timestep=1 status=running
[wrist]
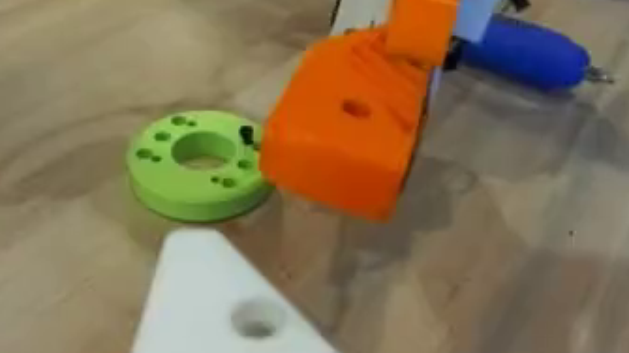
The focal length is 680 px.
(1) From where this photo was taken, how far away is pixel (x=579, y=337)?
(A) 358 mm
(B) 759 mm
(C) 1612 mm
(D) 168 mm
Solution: (A)
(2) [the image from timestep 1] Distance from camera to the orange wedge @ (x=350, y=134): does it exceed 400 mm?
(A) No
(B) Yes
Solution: (A)
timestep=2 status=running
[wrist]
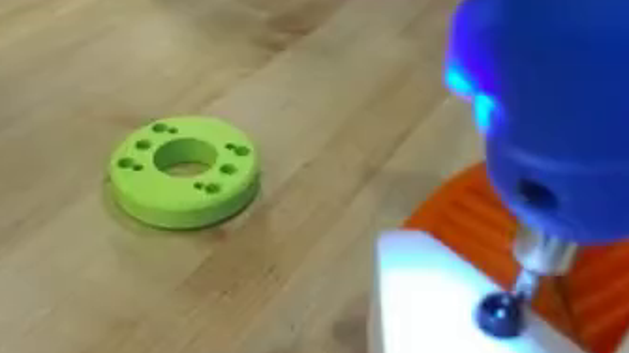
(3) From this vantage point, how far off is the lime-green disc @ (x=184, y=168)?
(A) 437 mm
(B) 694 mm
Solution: (A)
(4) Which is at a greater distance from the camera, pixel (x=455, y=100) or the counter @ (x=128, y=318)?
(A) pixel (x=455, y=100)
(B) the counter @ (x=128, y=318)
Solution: (A)
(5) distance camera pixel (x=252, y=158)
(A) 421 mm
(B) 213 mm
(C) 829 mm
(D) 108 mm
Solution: (A)
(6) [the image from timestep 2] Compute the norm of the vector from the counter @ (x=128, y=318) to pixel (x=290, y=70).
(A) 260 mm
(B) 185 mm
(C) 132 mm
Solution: (A)
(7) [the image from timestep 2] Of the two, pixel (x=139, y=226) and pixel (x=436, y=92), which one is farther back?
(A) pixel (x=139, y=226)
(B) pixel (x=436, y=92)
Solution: (B)
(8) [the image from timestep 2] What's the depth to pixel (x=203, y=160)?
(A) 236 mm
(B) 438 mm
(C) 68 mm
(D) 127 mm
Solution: (B)
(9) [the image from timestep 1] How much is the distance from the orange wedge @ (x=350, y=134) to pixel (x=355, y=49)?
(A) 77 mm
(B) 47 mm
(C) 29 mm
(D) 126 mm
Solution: (B)
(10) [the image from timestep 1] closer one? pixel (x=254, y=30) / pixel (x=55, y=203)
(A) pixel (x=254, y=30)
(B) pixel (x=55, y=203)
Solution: (B)
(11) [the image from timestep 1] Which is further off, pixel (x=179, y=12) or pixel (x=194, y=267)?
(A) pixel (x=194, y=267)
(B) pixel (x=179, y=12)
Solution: (B)
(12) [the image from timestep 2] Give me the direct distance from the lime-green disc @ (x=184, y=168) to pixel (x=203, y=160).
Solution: 13 mm
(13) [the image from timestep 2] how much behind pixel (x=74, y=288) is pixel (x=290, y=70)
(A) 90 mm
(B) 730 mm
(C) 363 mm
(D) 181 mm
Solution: (D)
